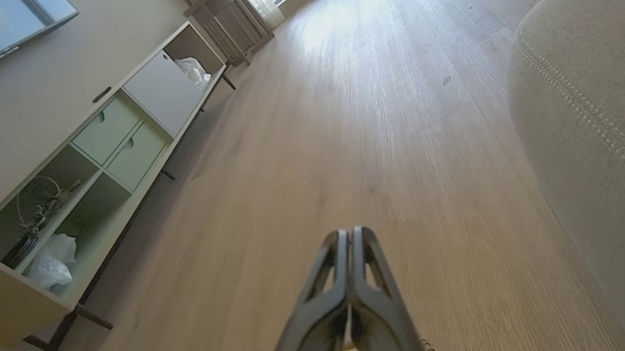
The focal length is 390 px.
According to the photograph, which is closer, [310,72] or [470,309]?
[470,309]

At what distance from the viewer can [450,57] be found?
1161 mm

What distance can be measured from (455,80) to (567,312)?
71.6 cm

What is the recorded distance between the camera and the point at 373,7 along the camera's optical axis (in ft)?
6.688

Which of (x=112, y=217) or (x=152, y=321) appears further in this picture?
(x=112, y=217)

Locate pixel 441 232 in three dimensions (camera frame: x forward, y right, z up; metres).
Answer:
(0.722, 0.243, -0.108)

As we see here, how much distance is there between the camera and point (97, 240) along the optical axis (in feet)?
4.680

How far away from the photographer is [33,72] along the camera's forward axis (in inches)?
72.62

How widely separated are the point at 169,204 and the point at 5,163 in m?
0.618

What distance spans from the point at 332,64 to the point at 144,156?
2.965 feet

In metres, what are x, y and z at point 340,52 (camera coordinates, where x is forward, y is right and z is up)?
(1.853, 0.135, 0.583)

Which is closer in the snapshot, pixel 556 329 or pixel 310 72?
pixel 556 329

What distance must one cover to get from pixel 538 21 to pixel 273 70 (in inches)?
83.74

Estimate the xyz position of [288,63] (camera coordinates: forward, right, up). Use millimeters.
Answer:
(2297, -133, 650)

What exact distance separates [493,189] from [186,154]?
1.867 meters

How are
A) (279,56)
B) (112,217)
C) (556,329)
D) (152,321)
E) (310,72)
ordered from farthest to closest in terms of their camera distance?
(279,56) → (310,72) → (112,217) → (152,321) → (556,329)

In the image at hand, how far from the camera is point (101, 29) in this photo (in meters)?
2.315

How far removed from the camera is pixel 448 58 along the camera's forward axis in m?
1.168

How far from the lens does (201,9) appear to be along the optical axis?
9.705 ft

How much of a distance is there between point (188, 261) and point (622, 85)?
50.20 inches

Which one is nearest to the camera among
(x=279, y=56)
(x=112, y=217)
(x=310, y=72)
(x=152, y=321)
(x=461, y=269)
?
(x=461, y=269)

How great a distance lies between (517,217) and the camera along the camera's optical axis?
643 mm

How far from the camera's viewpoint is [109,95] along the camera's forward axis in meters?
1.678
